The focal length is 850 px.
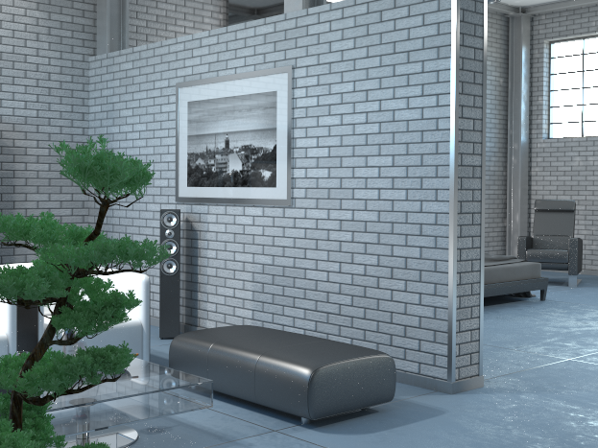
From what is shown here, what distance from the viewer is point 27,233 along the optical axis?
7.05ft

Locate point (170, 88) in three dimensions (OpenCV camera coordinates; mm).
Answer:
(-1105, -1164, 7303)

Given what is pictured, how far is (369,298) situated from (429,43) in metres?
1.69

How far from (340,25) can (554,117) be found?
26.4ft

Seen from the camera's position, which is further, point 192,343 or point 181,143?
point 181,143

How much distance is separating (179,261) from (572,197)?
296 inches

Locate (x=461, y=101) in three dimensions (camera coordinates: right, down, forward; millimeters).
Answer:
(973, -737, 5085)

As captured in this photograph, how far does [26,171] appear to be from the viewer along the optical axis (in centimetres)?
799

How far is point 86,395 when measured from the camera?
380 centimetres

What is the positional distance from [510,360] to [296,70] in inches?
102

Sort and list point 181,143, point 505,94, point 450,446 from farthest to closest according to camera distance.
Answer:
point 505,94, point 181,143, point 450,446

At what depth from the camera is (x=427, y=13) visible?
17.0 feet

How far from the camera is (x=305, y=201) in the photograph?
6049 millimetres

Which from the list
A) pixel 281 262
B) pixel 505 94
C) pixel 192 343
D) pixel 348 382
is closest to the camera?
pixel 348 382

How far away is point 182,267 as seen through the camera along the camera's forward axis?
7.22 meters

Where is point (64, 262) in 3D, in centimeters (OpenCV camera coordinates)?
(-53, 9, 192)

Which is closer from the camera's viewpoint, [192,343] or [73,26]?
[192,343]

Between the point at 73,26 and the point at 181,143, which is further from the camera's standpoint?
the point at 73,26

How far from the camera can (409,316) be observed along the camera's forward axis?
535cm

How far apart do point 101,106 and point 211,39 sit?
72.6 inches

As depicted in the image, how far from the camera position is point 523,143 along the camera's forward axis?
42.2ft

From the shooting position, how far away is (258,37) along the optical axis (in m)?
6.40

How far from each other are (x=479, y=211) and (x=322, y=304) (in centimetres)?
134
